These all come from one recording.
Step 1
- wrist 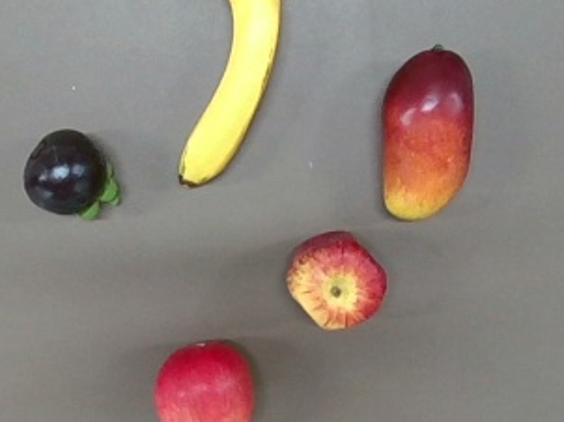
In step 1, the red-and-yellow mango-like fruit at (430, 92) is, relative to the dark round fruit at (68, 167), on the right.
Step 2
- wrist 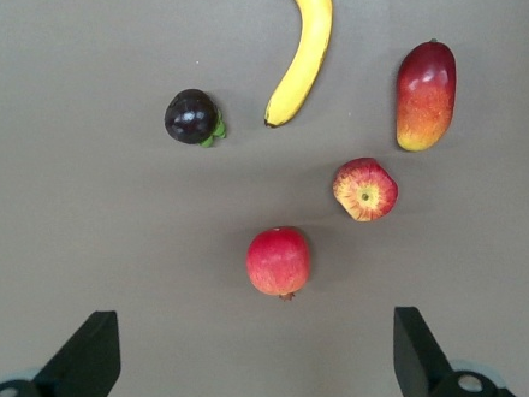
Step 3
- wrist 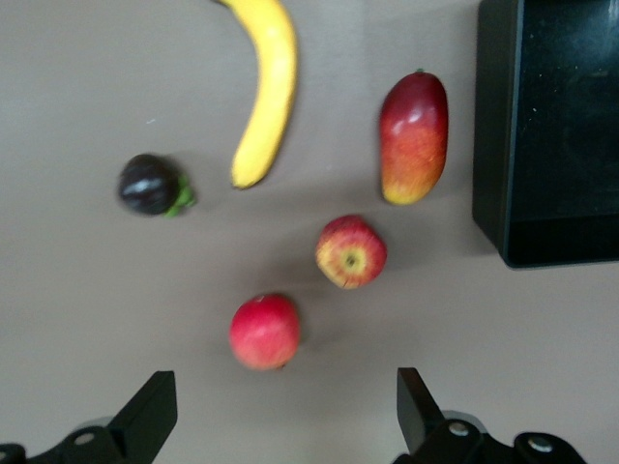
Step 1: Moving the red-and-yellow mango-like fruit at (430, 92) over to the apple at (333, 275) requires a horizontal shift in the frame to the left.
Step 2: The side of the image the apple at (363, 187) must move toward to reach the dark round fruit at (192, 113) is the left.
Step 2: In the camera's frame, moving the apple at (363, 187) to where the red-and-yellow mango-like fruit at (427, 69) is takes 6 cm to the right, 12 cm up and 2 cm back.
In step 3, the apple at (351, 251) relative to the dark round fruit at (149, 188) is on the right.
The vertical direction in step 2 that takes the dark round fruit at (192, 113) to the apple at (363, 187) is down.
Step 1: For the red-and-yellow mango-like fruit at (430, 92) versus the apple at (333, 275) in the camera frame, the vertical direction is up.
